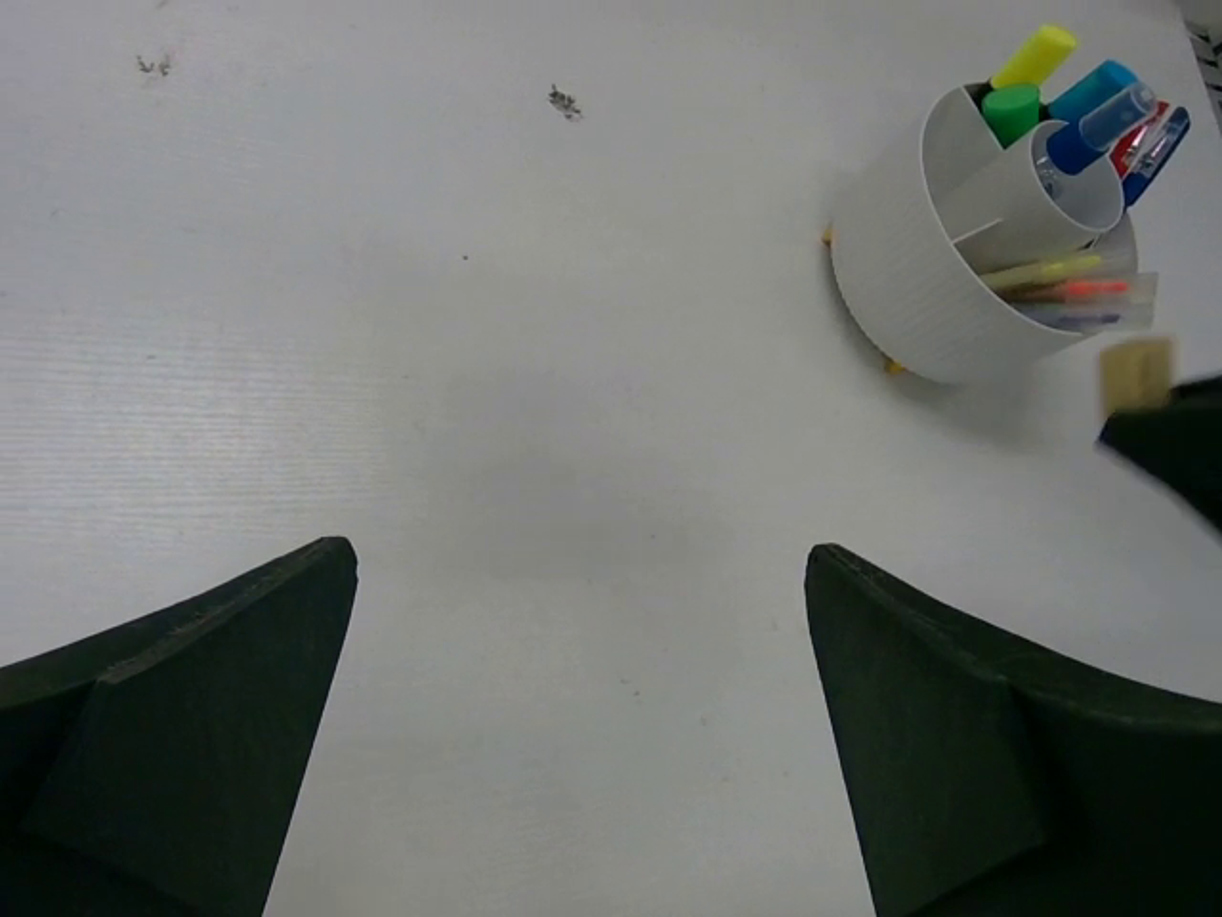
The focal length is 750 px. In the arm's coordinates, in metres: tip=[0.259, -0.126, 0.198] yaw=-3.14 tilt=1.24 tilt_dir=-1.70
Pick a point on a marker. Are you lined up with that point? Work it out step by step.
Marker: pixel (1173, 132)
Spot straight below the gripper: (430, 644)
Gap right in the picture ≈ 0.346 m
Gap up in the picture ≈ 0.266 m
Picture right, in the arm's axes = (cos(yaw), sin(yaw)) = (cos(-3.14), sin(-3.14)) = (-1.000, -0.002)
Picture up, in the arm's axes = (-sin(yaw), cos(yaw)) = (0.002, -1.000)
Move = gap right × picture right + gap up × picture up = 0.346 × (-1.000, -0.002) + 0.266 × (0.002, -1.000) = (-0.345, -0.267) m
Goal = tip + move = (0.259, -0.126) + (-0.345, -0.267) = (-0.086, -0.393) m
Length of the move = √((-0.345)² + (-0.267)²) = 0.436 m
Lined up (within 0.02 m)? 0.436 ≥ 0.02, so no
